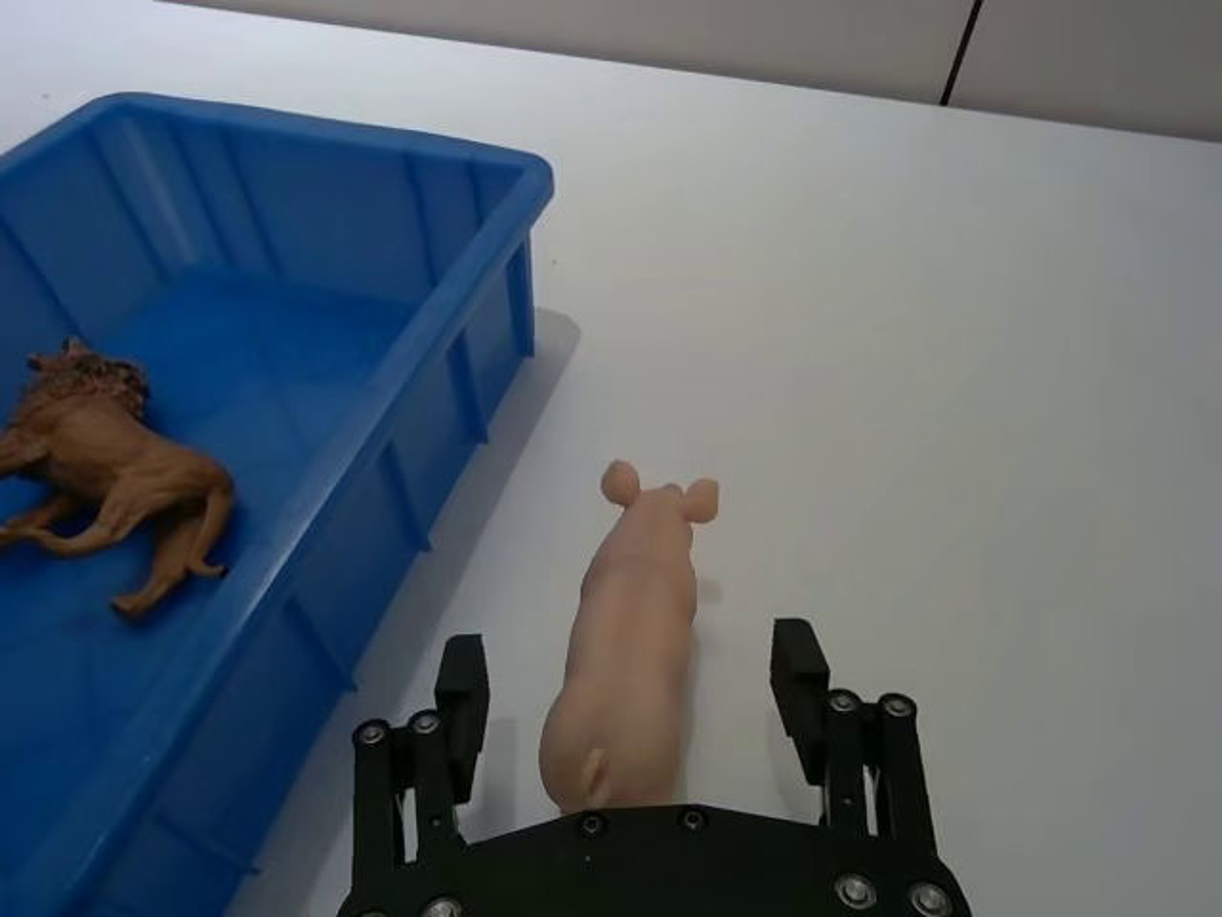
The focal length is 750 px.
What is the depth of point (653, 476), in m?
0.256
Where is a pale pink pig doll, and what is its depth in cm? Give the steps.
Location: (629, 640)
Endpoints: (572, 633), (694, 653)
Size in the image = √((694 − 572)² + (653 − 633)²) = 124 px
Physical size ≈ 2.8 cm
Depth = focal length × physical size ÷ size in the image = 750 × 2.8 ÷ 124 = 16.9 cm
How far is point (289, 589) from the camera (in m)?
0.153
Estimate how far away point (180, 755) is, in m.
0.129
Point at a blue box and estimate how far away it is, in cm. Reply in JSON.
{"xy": [346, 140], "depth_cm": 26.1}
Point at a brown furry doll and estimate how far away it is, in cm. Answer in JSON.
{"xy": [105, 469], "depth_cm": 21.8}
